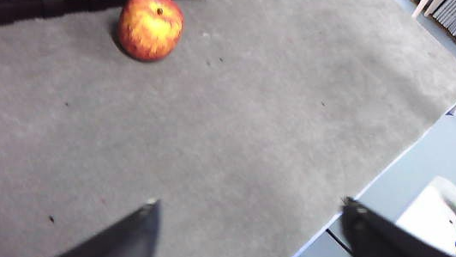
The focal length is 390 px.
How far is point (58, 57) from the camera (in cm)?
41.7
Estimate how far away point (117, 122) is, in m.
0.399
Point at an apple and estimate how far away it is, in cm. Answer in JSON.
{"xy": [152, 18], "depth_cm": 42.5}
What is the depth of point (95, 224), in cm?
33.1
